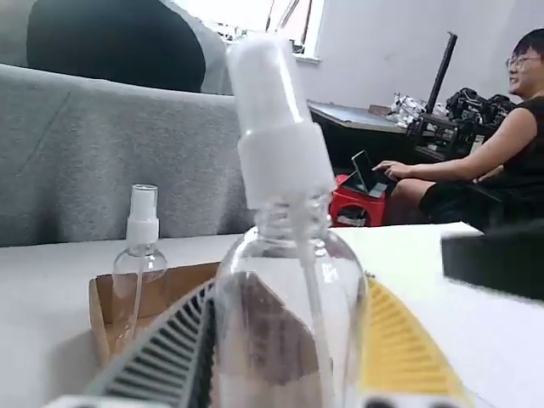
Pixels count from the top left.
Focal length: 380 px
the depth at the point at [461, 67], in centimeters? around 235.0 cm
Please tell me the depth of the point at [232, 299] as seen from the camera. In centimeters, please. around 10.3 cm
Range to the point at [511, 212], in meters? around 1.331 m
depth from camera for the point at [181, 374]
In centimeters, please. around 8.2 cm
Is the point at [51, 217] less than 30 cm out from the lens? no
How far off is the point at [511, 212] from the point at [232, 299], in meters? around 1.485 m
